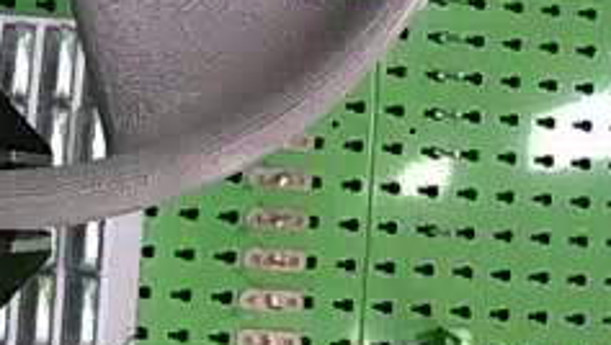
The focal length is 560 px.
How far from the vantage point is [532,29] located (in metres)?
0.738

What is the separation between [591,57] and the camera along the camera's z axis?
74.2 cm

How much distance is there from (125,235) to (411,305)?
1.157 feet

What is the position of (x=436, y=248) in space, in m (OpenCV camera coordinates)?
(0.162, 0.095, 0.697)

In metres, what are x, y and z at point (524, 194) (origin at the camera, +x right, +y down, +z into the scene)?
(0.275, 0.028, 0.715)

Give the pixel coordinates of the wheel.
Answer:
(166, 68)

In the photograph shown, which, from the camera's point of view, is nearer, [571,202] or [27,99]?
[27,99]

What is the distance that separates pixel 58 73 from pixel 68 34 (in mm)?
38

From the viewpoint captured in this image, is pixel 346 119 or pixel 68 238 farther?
pixel 346 119

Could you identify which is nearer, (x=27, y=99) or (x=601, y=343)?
(x=27, y=99)

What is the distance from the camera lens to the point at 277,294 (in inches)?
26.42

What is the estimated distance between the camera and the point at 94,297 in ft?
1.667

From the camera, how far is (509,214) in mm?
710

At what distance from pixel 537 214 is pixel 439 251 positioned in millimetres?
134

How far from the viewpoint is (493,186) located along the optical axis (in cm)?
71.2

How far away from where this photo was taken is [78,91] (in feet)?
1.720

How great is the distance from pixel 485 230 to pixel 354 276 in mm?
176

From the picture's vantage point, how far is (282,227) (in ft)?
2.236
